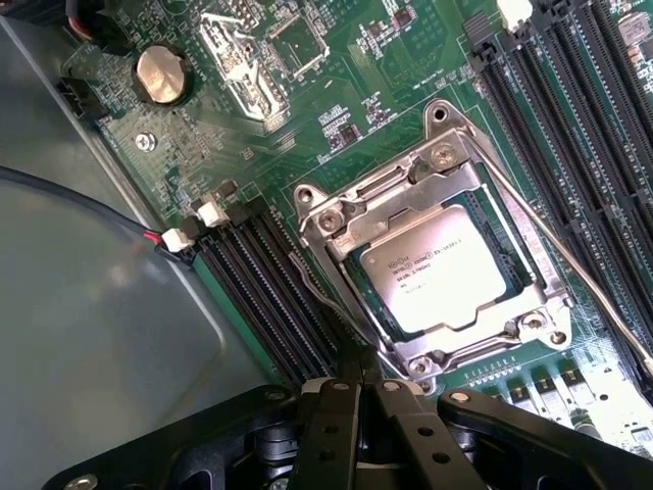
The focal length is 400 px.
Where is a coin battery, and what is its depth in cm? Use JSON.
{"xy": [164, 77], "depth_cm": 14.9}
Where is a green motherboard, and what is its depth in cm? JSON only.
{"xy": [357, 113], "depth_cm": 14.3}
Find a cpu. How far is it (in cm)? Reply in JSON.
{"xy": [444, 270], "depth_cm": 14.6}
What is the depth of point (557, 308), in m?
0.15
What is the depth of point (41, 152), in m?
0.14
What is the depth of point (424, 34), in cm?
13.0
